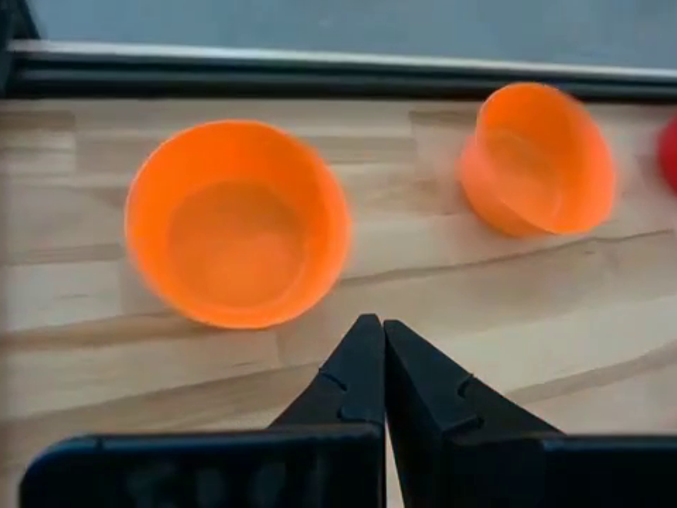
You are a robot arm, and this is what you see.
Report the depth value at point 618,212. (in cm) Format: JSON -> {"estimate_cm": 39}
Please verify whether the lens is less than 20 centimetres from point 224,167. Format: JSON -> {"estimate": false}
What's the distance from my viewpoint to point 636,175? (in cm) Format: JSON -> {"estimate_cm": 41}
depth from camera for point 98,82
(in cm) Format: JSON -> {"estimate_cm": 29}
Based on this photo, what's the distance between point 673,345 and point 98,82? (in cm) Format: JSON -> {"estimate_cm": 47}
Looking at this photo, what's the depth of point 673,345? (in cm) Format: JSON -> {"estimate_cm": 37}
